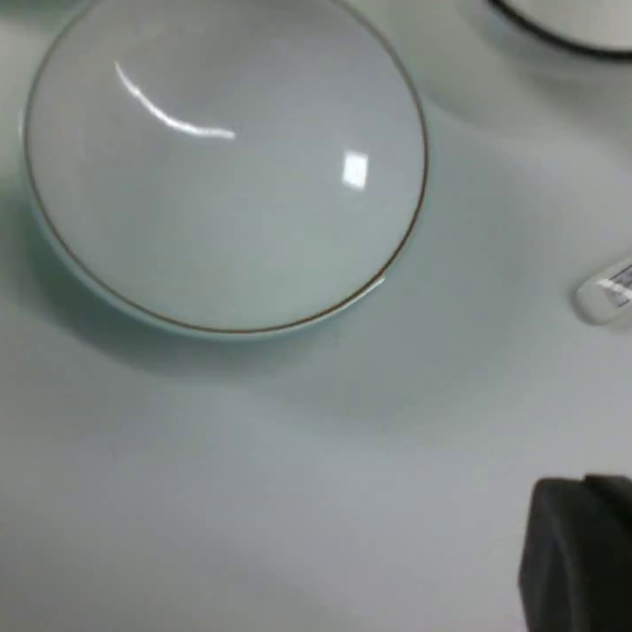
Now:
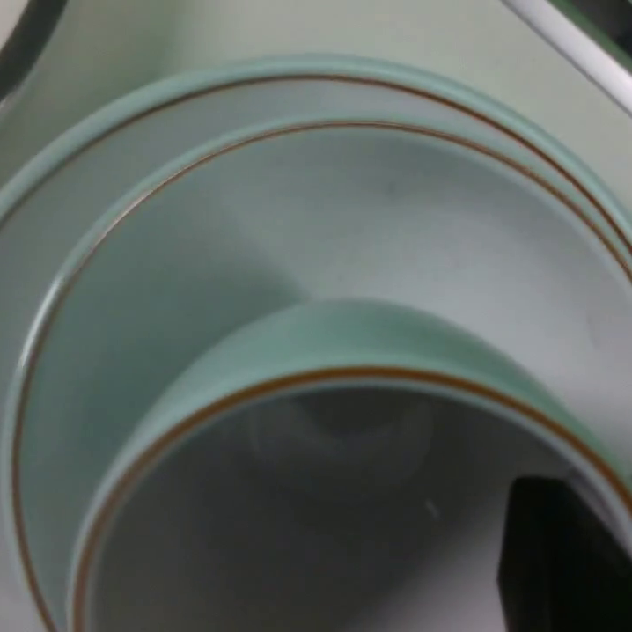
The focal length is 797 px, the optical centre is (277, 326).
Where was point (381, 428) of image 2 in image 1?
out of view
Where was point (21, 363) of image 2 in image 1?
out of view
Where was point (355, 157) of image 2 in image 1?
out of view
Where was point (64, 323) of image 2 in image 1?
out of view
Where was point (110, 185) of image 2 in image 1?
out of view
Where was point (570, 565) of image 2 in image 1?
on the gripper
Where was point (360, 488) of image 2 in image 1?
out of view
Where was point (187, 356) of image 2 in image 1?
out of view
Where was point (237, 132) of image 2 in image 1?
out of view
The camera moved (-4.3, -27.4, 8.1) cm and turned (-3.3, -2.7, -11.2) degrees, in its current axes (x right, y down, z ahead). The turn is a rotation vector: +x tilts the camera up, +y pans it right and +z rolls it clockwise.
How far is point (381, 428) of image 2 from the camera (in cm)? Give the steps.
Match in image 1: out of view, so can't triangulate
Depth ≈ 18.8 cm
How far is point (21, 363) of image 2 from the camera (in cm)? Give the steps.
Match in image 1: out of view, so can't triangulate
Depth ≈ 18.2 cm
